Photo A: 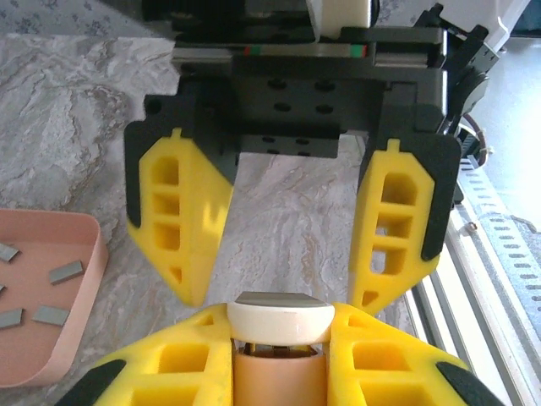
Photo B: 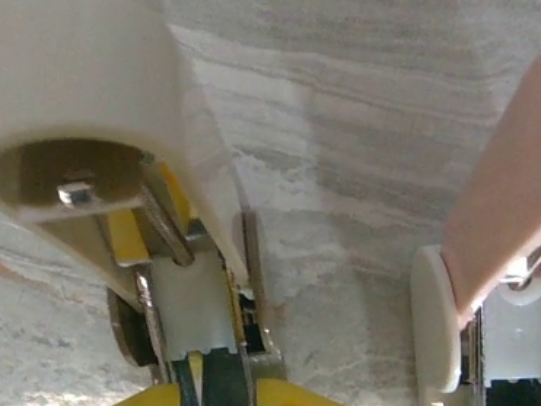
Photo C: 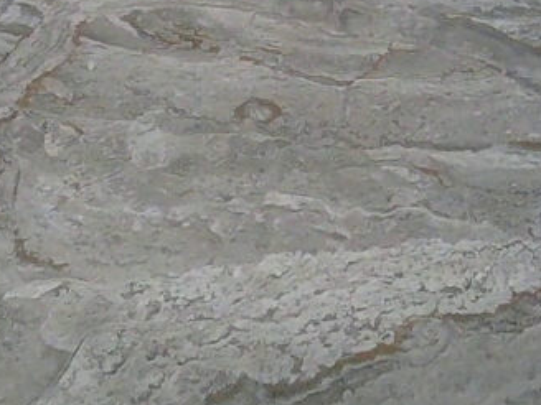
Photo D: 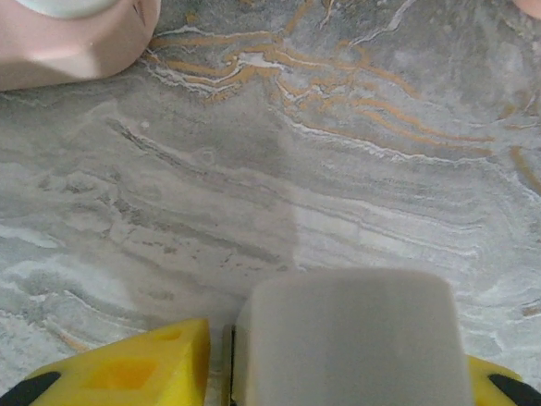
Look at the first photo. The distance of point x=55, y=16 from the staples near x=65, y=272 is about 50.0 cm.
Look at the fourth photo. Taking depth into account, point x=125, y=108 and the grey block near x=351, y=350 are 7.4 cm apart.
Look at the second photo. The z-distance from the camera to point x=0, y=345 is 12.2 cm.
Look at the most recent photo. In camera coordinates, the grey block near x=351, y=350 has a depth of 5.4 cm.
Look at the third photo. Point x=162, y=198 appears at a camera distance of 18.6 cm.
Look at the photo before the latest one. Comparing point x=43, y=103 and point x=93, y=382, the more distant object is point x=43, y=103.
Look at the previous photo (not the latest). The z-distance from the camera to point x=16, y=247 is 17.6 cm.
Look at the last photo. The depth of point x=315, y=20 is 9.3 cm.
